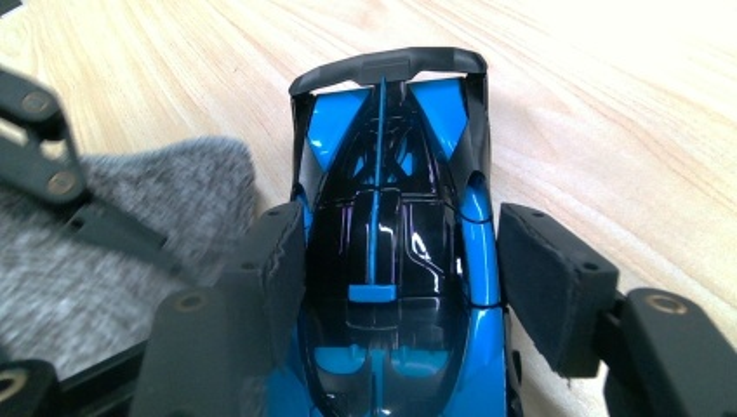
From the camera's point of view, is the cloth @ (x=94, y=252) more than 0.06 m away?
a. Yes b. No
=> a
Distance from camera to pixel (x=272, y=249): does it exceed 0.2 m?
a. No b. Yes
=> a
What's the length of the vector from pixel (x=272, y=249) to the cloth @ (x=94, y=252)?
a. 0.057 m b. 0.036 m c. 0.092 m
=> a
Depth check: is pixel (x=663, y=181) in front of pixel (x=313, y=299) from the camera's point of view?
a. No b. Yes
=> a
